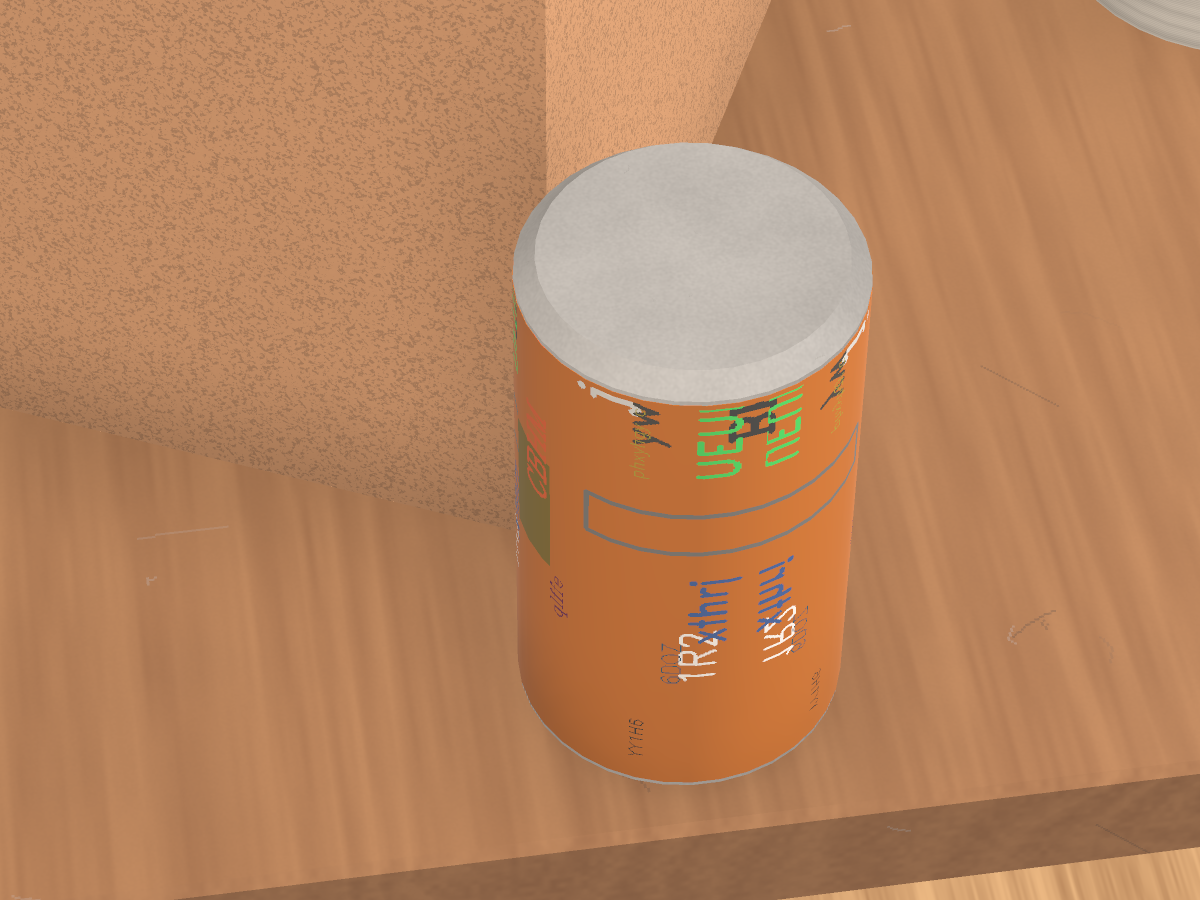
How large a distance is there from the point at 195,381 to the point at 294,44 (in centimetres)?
10.8

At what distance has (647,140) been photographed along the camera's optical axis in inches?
32.72

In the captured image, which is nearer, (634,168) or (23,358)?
(634,168)

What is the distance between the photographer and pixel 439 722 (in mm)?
793

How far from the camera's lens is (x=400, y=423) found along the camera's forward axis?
81.2 cm

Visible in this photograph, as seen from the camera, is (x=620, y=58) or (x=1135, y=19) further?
(x=1135, y=19)

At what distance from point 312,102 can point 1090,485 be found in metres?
0.197

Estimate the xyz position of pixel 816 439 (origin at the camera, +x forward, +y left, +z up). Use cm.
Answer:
(71.3, -4.0, 0.2)

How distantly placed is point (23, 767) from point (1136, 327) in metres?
0.266

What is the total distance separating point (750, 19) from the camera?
3.008 ft

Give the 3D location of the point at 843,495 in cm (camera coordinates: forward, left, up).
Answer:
(73.9, -4.6, -0.9)

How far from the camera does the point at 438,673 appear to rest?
2.629 ft

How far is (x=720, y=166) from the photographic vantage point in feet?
2.382

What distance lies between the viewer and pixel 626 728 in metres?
0.767

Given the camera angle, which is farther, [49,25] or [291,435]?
[291,435]

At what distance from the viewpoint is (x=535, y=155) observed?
0.741m

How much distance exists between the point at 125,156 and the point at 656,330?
5.35 inches
